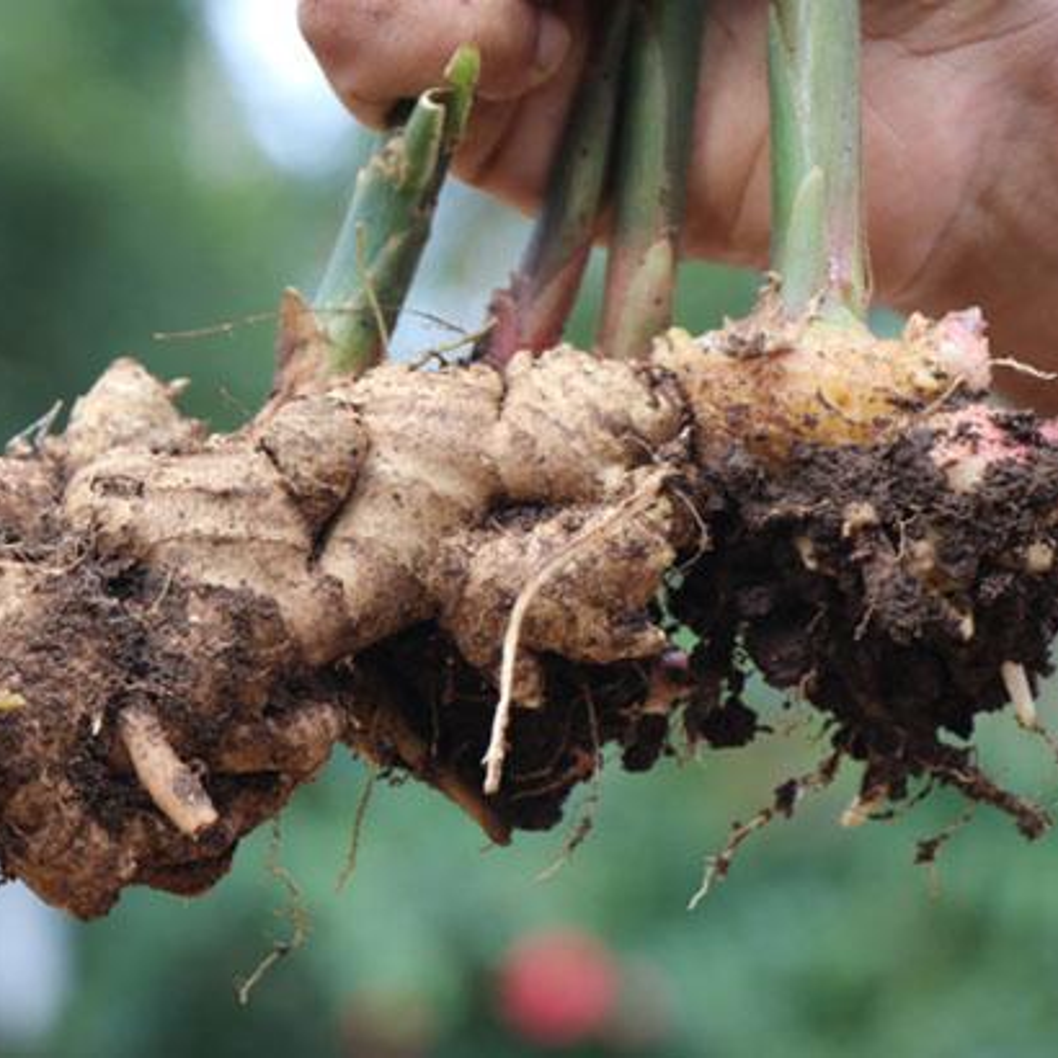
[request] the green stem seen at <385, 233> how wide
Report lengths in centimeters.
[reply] Looks like 1.3 centimeters.
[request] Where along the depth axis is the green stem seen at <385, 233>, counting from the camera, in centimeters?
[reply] The camera is 57.5 centimeters from the green stem seen at <385, 233>.
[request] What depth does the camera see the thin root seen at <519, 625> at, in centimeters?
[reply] Roughly 51.6 centimeters from the viewpoint.
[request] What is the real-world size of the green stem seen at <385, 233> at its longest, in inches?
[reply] Roughly 2.4 inches at its longest.
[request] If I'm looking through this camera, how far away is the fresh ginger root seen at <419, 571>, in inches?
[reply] Estimated at 20.8 inches.
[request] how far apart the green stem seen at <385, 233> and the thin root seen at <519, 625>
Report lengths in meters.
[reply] Around 0.090 meters.
